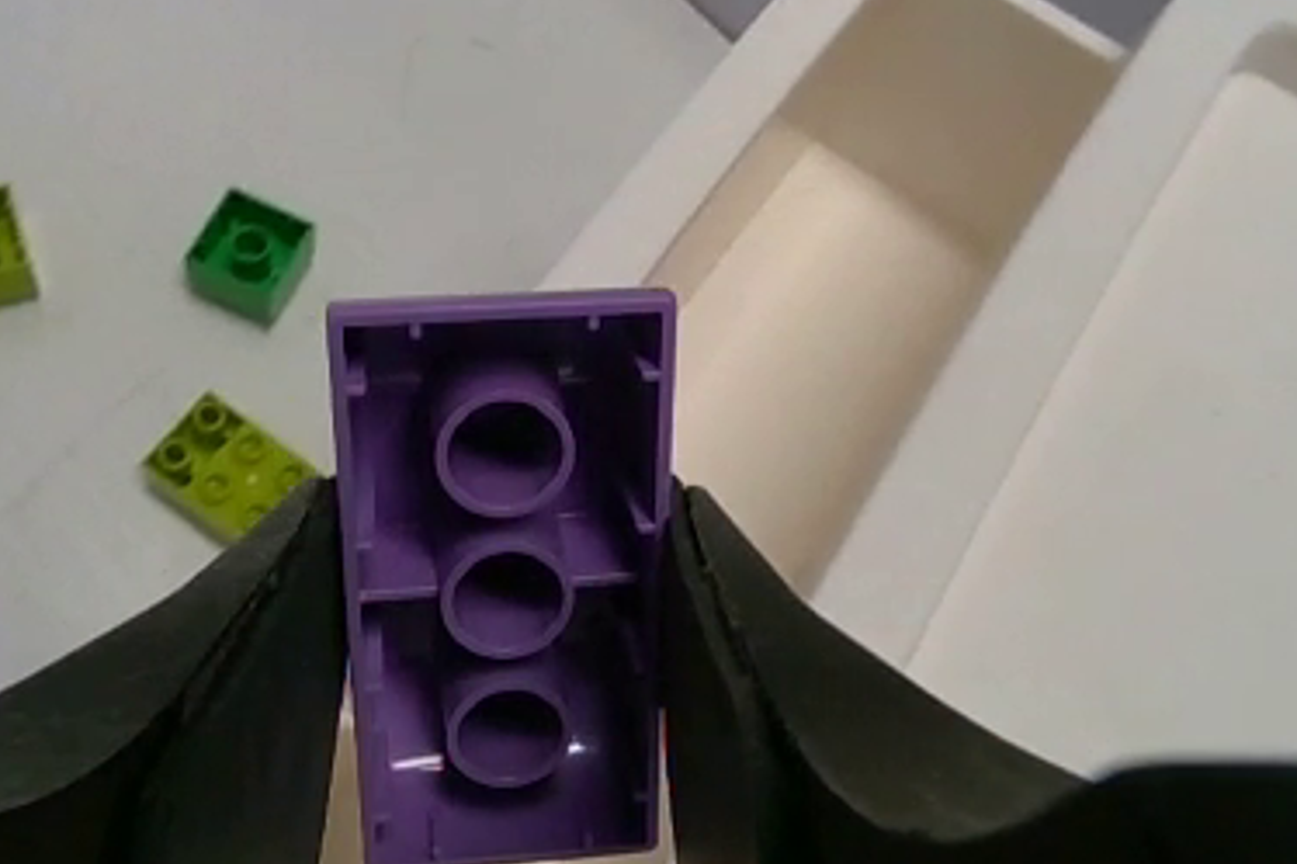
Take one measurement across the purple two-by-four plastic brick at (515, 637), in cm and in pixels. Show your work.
Physical span ≈ 6.0 cm
Edge pixels: (501, 295), (525, 860)
Span in pixels = √((525 - 501)² + (860 - 295)²) = 566 px
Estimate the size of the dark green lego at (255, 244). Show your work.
Physical span ≈ 3.7 cm
Edge pixels: (224, 307), (272, 211)
Span in pixels = √((272 - 224)² + (307 - 211)²) = 107 px
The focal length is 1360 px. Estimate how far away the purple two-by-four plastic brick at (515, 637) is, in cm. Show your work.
Distance from the camera = focal length · physical span / span in pixels = 1360 · 6.0 / 566 = 14.4 cm
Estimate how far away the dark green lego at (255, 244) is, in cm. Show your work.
Distance from the camera = focal length · physical span / span in pixels = 1360 · 3.7 / 107 = 47.0 cm
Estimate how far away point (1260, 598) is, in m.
0.203
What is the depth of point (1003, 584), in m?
0.194
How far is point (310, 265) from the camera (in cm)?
46.9
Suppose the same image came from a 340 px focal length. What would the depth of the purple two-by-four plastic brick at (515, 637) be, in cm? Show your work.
Distance from the camera = focal length · physical span / span in pixels = 340 · 6.0 / 566 = 3.6 cm
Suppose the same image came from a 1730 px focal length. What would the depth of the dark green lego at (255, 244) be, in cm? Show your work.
Distance from the camera = focal length · physical span / span in pixels = 1730 · 3.7 / 107 = 59.8 cm
